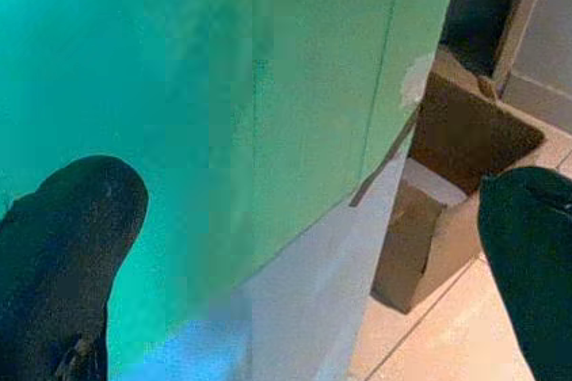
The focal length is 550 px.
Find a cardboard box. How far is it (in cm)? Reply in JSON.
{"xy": [431, 237], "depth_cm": 84.0}
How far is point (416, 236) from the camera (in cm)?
85.9
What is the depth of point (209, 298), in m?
0.363
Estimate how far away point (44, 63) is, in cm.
18.8
